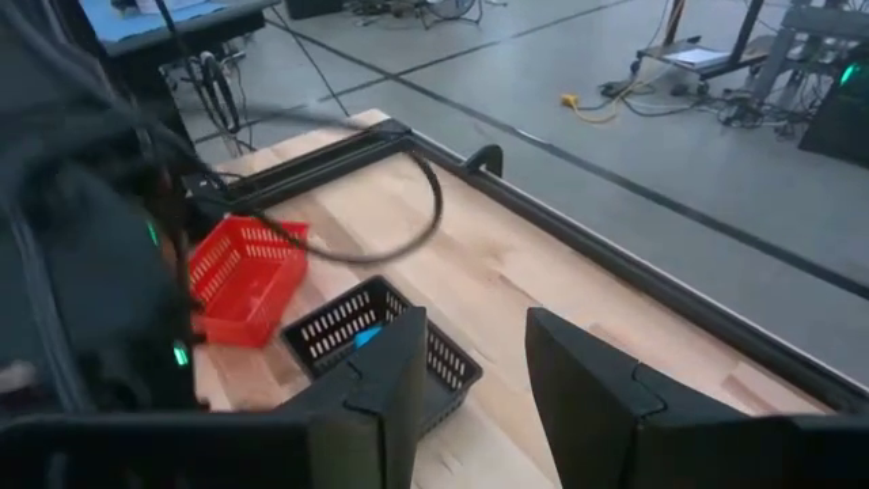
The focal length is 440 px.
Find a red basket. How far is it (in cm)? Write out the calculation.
Position in the image: (249, 266)
Endpoints: (207, 339), (267, 229)
Size in pixels = √((267 − 207)² + (339 − 229)²) = 125 px
Real size ≈ 14.3 cm
Distance from the camera = focal length × real size ÷ size in pixels = 440 × 14.3 ÷ 125 = 50.3 cm
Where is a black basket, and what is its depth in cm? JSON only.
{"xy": [318, 337], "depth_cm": 42.5}
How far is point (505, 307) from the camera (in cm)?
47.7
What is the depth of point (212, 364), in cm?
43.9
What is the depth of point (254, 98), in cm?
324.4
